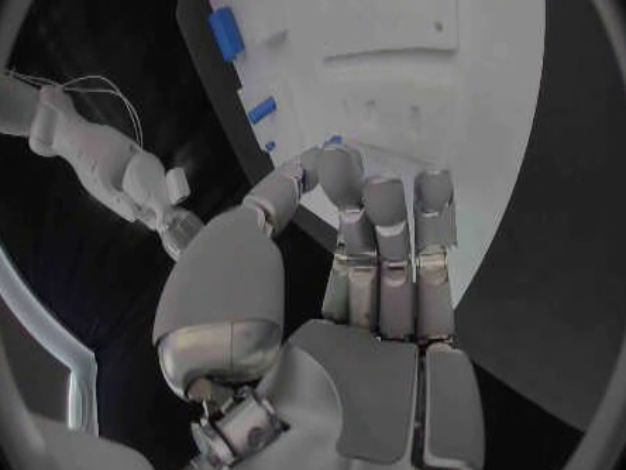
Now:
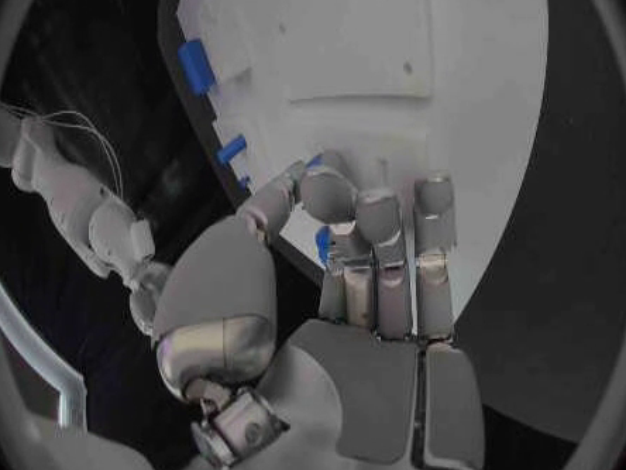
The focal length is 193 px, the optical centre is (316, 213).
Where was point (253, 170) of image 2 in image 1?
[280, 132]
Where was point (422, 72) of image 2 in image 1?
[450, 31]
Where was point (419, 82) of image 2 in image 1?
[448, 39]
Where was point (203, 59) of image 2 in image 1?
[233, 26]
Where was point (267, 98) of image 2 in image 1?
[301, 58]
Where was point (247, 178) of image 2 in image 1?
[272, 144]
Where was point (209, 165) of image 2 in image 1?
[227, 141]
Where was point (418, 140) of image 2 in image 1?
[446, 89]
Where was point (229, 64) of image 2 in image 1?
[264, 27]
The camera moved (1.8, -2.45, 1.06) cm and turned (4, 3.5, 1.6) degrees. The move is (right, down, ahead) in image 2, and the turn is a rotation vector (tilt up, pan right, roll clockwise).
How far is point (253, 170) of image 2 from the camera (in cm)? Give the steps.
Match in image 1: (280, 132)
Lens distortion: too large to triangulate
Depth ≈ 27.0 cm
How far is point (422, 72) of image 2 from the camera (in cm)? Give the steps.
Match in image 1: (450, 31)
Lens distortion: too large to triangulate
Depth ≈ 6.8 cm
